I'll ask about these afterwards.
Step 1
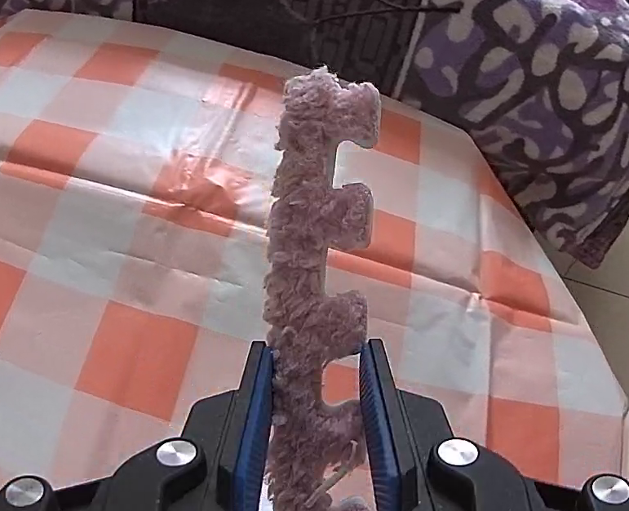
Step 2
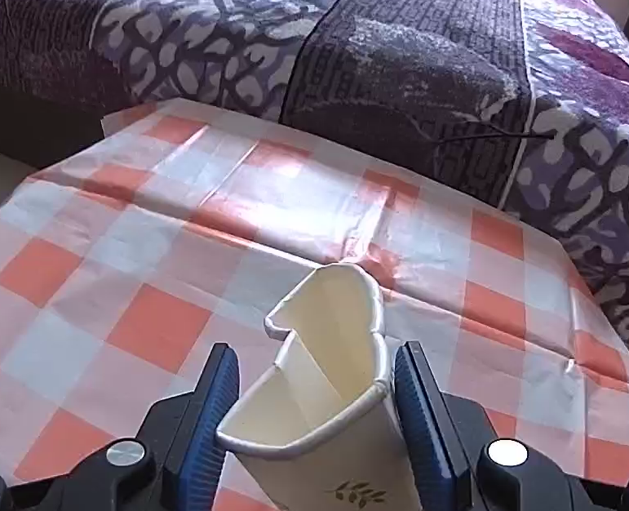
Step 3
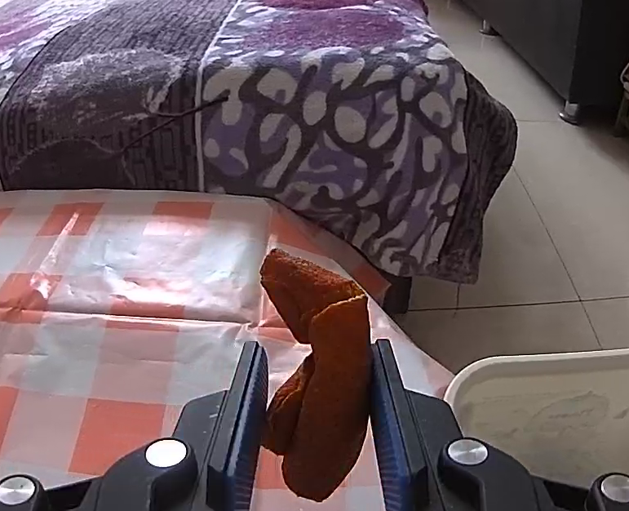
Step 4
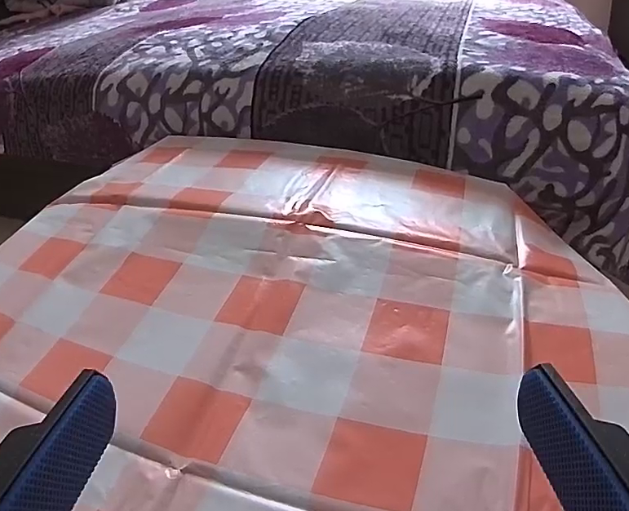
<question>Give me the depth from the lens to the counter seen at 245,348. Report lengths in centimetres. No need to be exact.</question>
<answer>34 centimeters</answer>
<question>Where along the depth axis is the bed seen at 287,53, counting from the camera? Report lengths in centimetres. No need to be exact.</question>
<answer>64 centimeters</answer>
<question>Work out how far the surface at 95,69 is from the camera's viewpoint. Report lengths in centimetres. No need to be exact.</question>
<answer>72 centimeters</answer>
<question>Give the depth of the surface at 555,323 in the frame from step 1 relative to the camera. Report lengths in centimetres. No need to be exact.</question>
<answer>32 centimeters</answer>
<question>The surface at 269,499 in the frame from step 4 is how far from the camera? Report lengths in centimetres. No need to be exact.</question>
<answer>25 centimeters</answer>
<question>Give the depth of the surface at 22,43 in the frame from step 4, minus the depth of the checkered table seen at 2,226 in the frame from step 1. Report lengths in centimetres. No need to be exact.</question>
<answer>79 centimeters</answer>
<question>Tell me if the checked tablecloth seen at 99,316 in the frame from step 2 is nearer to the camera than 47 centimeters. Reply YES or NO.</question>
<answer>YES</answer>
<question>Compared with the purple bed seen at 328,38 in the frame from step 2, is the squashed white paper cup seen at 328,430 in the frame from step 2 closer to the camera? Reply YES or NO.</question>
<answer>YES</answer>
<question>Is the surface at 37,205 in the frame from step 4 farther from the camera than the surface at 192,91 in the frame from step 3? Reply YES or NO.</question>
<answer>YES</answer>
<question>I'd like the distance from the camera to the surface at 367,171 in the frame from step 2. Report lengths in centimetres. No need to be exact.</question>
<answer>49 centimeters</answer>
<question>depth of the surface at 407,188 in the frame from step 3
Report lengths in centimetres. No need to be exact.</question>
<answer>46 centimeters</answer>
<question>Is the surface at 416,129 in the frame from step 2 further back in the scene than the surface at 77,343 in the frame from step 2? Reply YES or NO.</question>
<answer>YES</answer>
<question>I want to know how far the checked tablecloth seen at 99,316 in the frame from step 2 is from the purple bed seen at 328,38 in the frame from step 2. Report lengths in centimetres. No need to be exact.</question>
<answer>38 centimeters</answer>
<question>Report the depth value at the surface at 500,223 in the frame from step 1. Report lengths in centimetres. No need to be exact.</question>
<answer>36 centimeters</answer>
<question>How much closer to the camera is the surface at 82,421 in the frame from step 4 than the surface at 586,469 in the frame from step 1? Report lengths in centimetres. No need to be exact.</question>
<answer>16 centimeters</answer>
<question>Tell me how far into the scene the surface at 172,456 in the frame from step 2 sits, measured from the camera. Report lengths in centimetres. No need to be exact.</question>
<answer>8 centimeters</answer>
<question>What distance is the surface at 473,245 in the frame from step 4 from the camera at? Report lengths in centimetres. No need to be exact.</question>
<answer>42 centimeters</answer>
